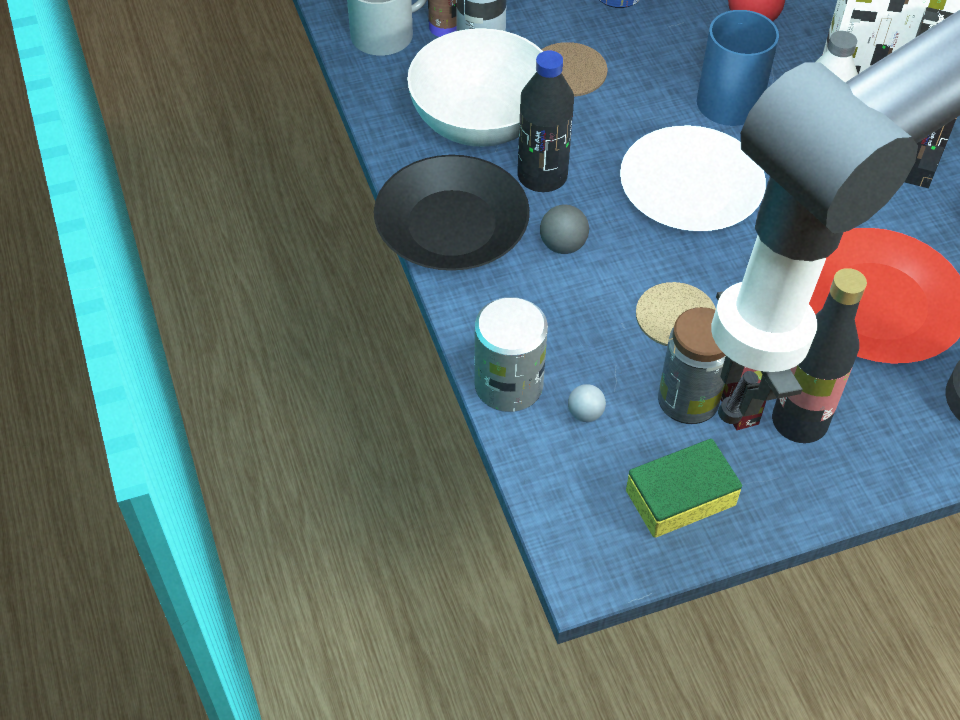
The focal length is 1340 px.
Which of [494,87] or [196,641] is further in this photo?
[494,87]

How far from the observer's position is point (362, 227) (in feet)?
8.470

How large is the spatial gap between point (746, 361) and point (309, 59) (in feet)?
6.933

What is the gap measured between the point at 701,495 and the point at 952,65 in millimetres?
599

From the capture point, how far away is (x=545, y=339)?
135.7cm

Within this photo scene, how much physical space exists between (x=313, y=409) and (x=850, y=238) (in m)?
1.084

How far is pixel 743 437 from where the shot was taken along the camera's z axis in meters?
1.409

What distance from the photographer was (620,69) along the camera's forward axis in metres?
1.742

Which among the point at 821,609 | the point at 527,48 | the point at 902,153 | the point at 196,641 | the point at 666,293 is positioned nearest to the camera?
the point at 902,153

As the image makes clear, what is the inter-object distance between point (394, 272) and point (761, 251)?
1673 millimetres

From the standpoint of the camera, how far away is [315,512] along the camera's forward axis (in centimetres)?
221.2

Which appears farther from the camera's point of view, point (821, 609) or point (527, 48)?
point (821, 609)

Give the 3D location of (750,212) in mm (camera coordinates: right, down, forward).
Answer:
(315, -172, 1564)

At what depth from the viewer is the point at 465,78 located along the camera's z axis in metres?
1.708

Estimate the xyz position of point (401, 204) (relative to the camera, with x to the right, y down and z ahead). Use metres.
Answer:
(-0.093, -0.184, 1.588)

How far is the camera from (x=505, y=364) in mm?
1352

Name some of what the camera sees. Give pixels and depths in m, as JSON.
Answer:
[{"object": "plate", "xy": [897, 295], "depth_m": 1.518}, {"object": "sponge", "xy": [683, 487], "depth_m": 1.327}]

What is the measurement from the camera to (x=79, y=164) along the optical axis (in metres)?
1.153
